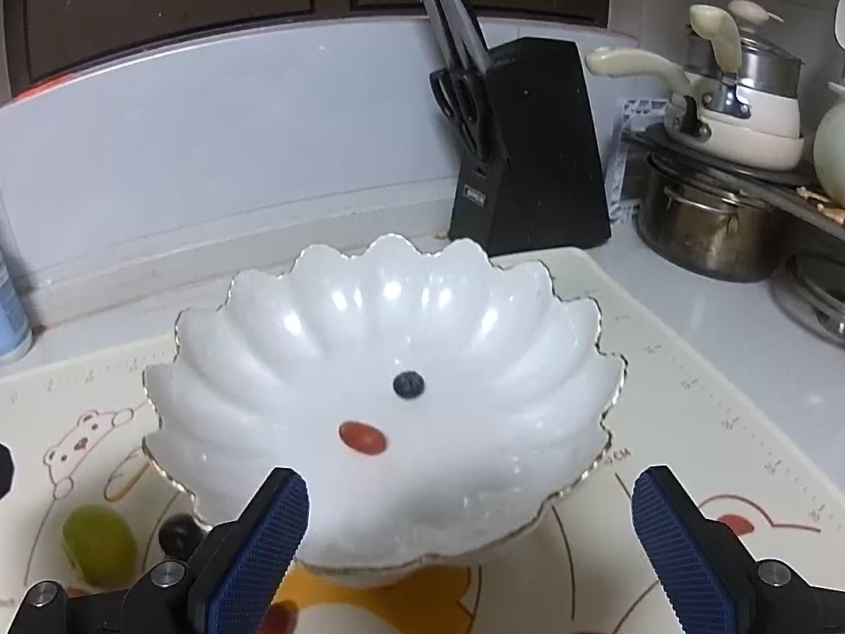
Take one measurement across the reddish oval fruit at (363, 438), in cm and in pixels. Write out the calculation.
Physical size ≈ 3.2 cm
Edges: (339, 426), (385, 449)
Size in pixels = √((385 − 339)² + (449 − 426)²) = 51 px
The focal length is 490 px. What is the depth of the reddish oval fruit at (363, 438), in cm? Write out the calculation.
Distance = focal length × physical size / size in pixels = 490 × 3.2 / 51 = 30.7 cm
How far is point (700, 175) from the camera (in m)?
0.47
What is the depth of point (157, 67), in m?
0.34
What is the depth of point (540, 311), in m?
0.35
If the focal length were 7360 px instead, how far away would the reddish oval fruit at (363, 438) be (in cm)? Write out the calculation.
Distance = focal length × physical size / size in pixels = 7360 × 3.2 / 51 = 461.8 cm
